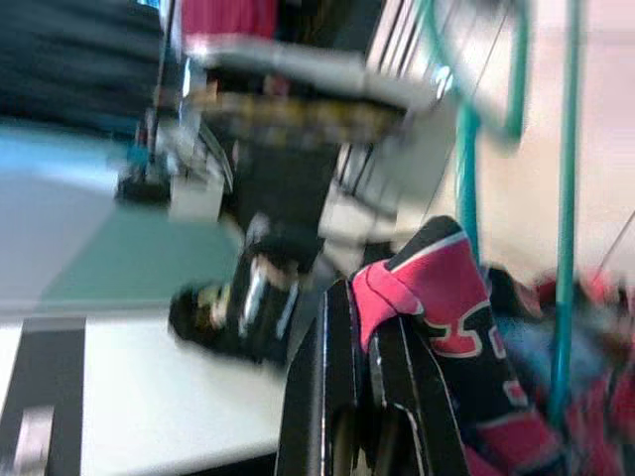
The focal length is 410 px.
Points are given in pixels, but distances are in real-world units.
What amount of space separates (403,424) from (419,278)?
0.028m

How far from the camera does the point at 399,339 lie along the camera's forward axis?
76 millimetres

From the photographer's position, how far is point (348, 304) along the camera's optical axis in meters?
0.083

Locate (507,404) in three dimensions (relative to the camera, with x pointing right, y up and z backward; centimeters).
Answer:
(4.3, -3.8, -9.0)

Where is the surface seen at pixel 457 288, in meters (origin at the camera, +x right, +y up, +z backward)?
(0.028, -0.010, -0.081)

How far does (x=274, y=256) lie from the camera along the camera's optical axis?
964 millimetres

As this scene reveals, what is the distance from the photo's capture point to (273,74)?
106.2cm

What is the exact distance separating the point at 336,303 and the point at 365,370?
0.050 ft

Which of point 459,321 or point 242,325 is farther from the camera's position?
point 242,325

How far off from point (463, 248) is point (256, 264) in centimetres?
88.4

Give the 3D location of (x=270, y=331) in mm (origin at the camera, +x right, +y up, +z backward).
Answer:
(-119, -226, -961)

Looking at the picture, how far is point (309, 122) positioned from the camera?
44.85 inches

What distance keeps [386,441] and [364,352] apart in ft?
0.052

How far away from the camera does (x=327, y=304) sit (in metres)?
0.084

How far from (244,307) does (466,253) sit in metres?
0.936

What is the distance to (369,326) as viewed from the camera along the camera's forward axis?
0.078 metres

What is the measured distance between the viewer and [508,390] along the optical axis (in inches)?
3.57

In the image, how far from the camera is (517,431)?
0.299 ft
